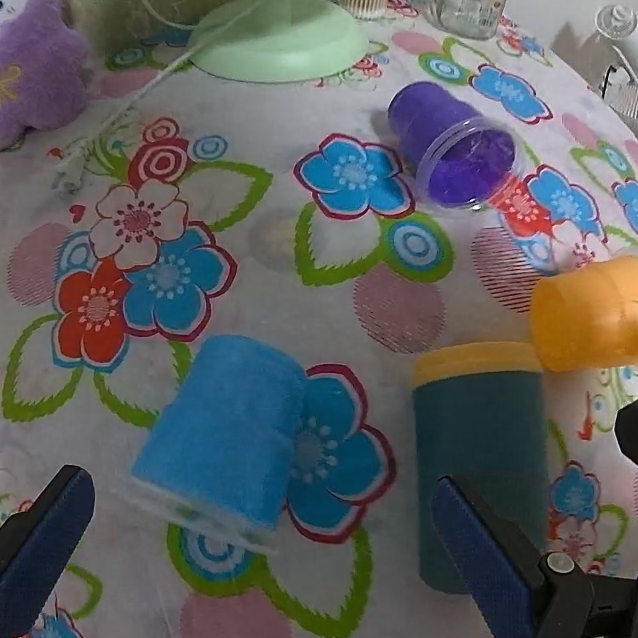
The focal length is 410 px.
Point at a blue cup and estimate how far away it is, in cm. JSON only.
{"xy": [219, 430], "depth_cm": 15.3}
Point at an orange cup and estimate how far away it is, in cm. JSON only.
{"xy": [599, 313], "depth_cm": 15.8}
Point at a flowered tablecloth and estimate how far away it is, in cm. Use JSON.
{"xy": [229, 174], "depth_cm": 26.3}
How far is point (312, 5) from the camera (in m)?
0.31
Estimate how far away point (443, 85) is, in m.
0.28
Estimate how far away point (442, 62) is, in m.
0.30
